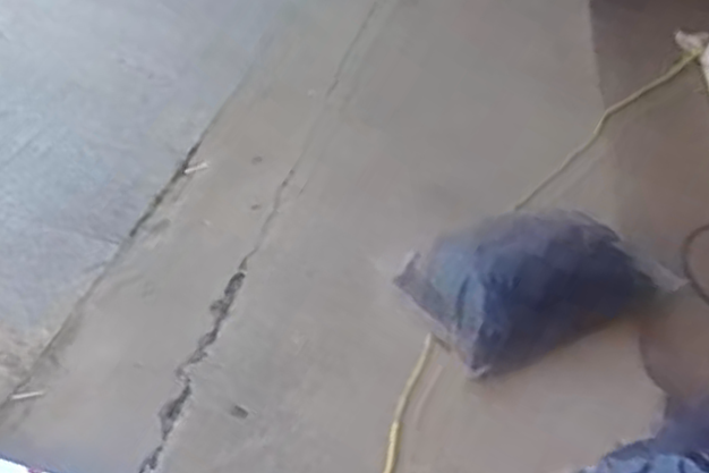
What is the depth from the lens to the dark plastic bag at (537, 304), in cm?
116.9
